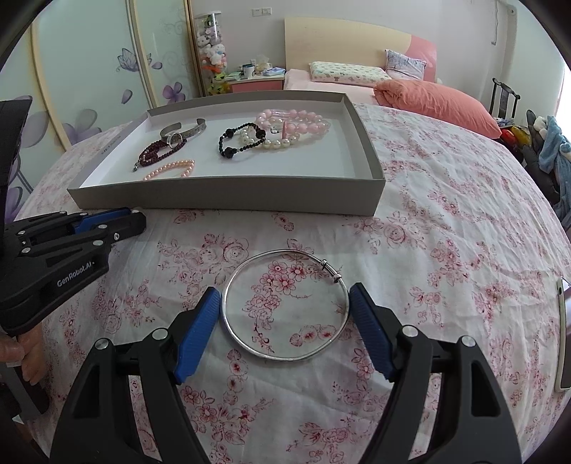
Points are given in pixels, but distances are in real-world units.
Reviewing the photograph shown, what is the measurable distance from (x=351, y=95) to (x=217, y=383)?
59.87 inches

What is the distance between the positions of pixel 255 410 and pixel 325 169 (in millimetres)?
192

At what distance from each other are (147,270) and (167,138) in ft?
0.623

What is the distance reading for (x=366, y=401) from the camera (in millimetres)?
83

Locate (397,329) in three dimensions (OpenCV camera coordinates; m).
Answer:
(0.046, 0.040, 0.075)

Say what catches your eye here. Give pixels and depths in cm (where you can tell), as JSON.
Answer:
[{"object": "thin silver wire bangle", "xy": [286, 305]}, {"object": "pink floral cloth", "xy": [428, 221], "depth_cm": 15.3}]

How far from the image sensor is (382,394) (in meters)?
0.083

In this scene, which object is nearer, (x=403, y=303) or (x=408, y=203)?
(x=403, y=303)

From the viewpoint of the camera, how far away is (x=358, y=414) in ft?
0.257

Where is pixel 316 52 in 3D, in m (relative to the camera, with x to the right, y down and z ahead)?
(0.276, -1.608, 1.473)

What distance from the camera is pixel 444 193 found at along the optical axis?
175mm

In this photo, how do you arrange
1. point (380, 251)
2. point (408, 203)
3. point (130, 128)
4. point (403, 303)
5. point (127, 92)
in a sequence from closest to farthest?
1. point (403, 303)
2. point (380, 251)
3. point (408, 203)
4. point (130, 128)
5. point (127, 92)

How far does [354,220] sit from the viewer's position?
0.516ft

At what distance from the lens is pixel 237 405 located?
0.085 m

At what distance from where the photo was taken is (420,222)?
0.153 metres

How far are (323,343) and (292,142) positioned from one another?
0.193 metres

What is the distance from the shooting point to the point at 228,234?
6.03 inches

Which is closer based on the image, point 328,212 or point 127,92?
point 328,212
